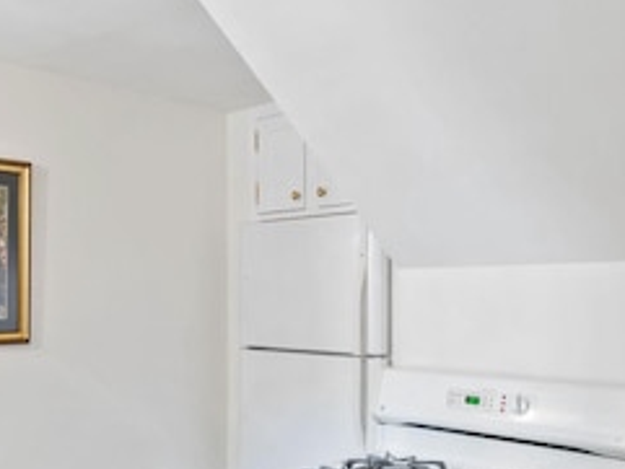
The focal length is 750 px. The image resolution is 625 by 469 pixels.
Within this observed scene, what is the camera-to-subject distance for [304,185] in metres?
3.25

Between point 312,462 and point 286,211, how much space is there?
1075 mm

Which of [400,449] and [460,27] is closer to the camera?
[460,27]

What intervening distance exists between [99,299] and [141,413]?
0.55m

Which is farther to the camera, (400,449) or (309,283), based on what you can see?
(309,283)

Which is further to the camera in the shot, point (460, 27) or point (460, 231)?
point (460, 231)

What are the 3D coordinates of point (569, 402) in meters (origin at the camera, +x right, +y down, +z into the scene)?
(0.70, 0.49, 2.27)

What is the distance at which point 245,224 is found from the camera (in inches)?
137

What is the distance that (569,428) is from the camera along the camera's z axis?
2.25m

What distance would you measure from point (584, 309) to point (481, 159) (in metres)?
0.57

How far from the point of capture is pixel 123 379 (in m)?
3.12

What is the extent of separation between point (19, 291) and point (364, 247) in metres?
1.35

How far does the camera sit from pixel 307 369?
3164mm

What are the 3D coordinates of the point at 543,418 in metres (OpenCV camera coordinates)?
(0.64, 0.54, 2.30)

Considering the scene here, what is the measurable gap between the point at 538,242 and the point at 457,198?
0.87 ft

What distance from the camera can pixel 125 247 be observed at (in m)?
3.16

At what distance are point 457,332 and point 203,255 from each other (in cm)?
135

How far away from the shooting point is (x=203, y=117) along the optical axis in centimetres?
356

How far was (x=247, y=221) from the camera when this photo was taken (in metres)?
3.53

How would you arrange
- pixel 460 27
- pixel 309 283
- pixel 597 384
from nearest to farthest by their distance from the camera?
pixel 460 27 → pixel 597 384 → pixel 309 283

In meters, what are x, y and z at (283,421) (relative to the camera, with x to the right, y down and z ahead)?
(-0.14, 0.81, 3.22)

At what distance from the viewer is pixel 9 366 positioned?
107 inches

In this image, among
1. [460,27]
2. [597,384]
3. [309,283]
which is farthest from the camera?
[309,283]
